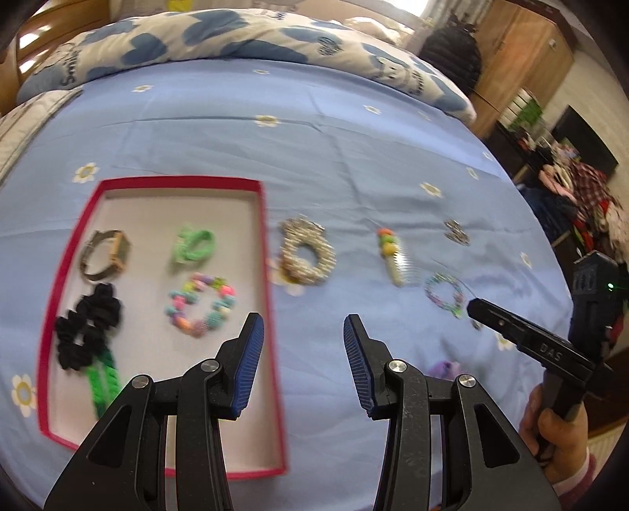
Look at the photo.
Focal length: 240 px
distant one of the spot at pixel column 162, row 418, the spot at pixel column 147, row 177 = The spot at pixel column 147, row 177.
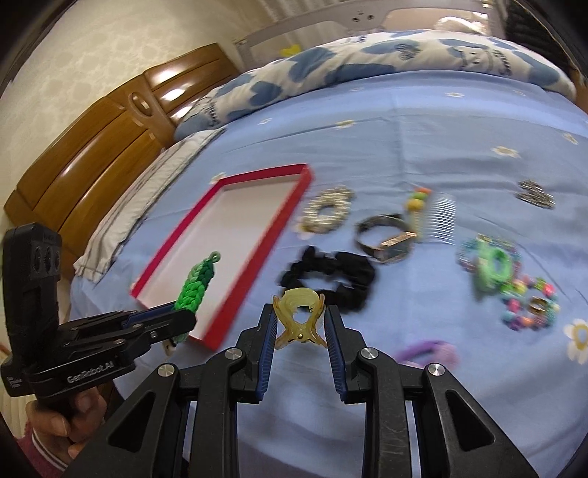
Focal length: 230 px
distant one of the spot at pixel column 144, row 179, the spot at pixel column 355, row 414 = The spot at pixel column 144, row 179.
